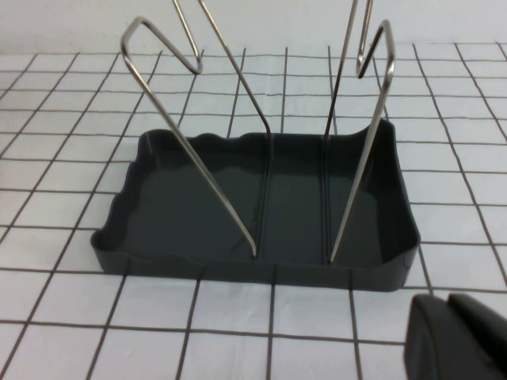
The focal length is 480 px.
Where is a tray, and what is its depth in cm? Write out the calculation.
Pixel: (199, 206)
Opposite edges: (122, 188), (410, 207)
Size in the image = √((410 − 122)² + (207 − 188)²) = 289 px
Physical size ≈ 22.0 cm
Depth = focal length × physical size ÷ size in the image = 480 × 22.0 ÷ 289 = 36.5 cm
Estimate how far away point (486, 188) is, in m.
0.393
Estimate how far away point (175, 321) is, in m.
0.298
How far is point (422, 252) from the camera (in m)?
0.341
